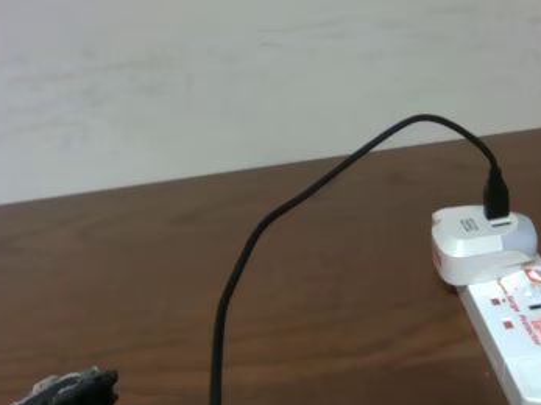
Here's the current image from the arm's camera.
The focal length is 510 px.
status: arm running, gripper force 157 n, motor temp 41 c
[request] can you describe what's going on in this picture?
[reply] a black cable arches across a brown wood-look surface and plugs into a white charger on the right. the charger sits on a white power strip with red markings, and there's a pale wall behind. something dark and hard to make out pokes in at the bottom left.
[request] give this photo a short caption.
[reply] a black cord plugged into a white charger on a brown tabletop.
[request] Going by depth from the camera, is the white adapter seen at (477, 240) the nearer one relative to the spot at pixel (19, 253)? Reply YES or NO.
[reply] YES
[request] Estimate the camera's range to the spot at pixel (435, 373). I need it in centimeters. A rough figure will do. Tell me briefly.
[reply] 29 cm, roughly.
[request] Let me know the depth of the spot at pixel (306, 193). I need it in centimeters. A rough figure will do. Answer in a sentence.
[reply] I'd say 55 cm.
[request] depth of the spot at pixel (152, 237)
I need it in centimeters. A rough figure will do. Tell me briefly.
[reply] 53 cm or so.
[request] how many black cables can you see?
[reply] there's just one black cable.
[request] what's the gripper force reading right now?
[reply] the gripper force is 157 n.
